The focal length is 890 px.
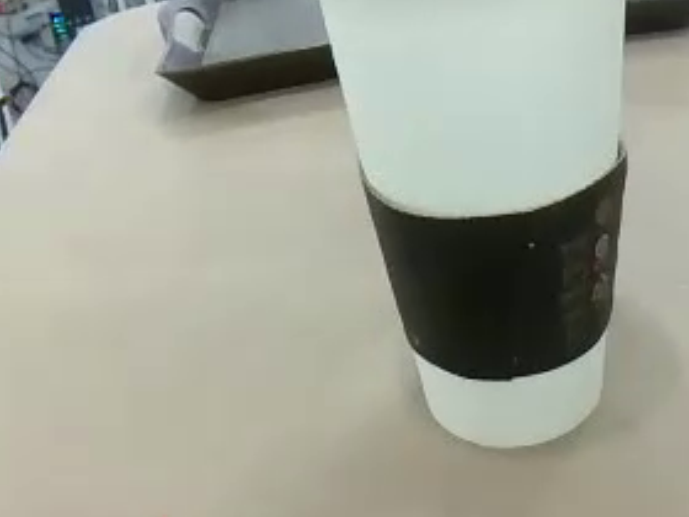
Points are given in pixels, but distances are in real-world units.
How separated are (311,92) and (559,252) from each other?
362 millimetres

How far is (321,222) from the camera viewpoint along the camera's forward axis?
419 mm

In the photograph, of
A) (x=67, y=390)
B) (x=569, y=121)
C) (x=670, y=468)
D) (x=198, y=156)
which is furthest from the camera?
(x=198, y=156)

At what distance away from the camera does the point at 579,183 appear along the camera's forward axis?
222 millimetres

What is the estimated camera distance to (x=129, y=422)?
0.321 meters

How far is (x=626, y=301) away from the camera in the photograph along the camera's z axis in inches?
12.84

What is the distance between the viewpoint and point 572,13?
19.3 centimetres

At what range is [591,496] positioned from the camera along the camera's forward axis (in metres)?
0.251

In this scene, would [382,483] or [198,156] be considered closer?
[382,483]

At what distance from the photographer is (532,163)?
0.214 m

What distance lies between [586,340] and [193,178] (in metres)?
0.291

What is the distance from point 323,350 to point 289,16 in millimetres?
442

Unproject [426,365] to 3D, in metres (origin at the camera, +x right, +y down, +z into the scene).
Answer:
(0.025, 0.033, 0.273)

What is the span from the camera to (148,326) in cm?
37.3

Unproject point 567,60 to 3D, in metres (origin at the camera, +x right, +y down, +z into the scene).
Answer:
(0.051, -0.047, 0.201)

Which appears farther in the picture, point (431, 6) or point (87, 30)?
point (87, 30)

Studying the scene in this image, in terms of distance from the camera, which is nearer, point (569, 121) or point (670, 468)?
point (569, 121)

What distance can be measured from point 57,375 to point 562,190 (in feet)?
0.756

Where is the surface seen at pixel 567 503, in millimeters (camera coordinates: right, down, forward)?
(65, 73, 251)

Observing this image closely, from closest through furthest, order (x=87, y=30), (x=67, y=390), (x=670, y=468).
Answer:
(x=670, y=468)
(x=67, y=390)
(x=87, y=30)

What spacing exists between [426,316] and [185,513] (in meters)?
0.103

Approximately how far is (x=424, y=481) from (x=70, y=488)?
4.93 inches

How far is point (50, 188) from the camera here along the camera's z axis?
0.522m
